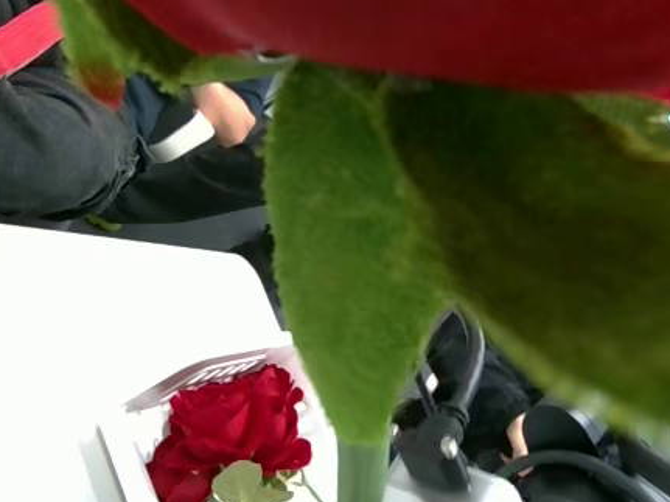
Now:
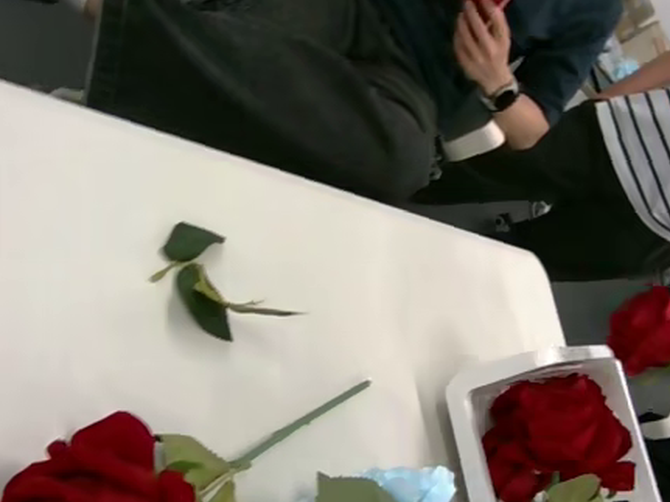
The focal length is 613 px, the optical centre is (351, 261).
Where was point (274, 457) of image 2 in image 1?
out of view
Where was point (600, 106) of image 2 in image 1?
hidden
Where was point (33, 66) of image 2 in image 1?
out of view
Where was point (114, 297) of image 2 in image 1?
out of view
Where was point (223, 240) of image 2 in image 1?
out of view
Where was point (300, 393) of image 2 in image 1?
out of view
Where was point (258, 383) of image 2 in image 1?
out of view
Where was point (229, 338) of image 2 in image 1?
out of view
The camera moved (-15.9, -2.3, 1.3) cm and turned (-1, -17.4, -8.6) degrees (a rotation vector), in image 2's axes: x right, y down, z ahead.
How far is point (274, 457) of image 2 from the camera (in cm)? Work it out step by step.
In image 1: out of view, so can't triangulate
Estimated depth ≈ 41.6 cm
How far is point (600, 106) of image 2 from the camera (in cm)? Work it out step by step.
In image 1: hidden, so can't triangulate
Estimated depth ≈ 151.5 cm
